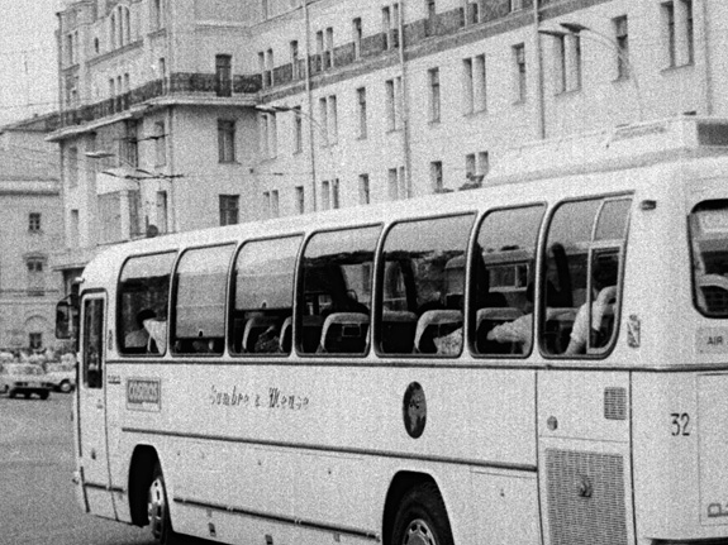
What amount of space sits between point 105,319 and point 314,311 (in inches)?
202

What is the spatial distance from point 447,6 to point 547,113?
8146 mm

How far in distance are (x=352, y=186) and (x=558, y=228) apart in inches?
2312

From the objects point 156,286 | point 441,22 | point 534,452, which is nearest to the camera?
point 534,452

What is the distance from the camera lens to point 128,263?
1951 centimetres

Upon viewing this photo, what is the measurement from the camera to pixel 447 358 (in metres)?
13.2

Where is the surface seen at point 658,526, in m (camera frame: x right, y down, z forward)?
(1.58, 1.36, 10.84)

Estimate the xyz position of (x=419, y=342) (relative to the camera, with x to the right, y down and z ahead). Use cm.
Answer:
(37, 47, 1363)

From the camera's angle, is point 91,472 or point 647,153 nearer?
point 647,153

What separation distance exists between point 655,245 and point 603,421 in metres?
1.06

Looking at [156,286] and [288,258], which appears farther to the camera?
[156,286]

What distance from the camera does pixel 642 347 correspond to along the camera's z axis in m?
11.1

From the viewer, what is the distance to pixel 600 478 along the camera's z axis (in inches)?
448

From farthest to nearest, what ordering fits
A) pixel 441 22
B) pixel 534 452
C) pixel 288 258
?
pixel 441 22
pixel 288 258
pixel 534 452

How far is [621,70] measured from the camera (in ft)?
179

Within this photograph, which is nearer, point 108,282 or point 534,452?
point 534,452

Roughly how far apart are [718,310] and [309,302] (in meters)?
4.84

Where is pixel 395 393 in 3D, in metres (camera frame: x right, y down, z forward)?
(0.22, 0.83, 13.88)

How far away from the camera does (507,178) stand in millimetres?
13290

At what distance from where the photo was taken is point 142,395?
1887 centimetres

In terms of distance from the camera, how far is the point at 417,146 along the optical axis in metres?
65.6

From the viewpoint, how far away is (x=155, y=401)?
18.6 m

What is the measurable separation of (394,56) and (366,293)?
5364 cm
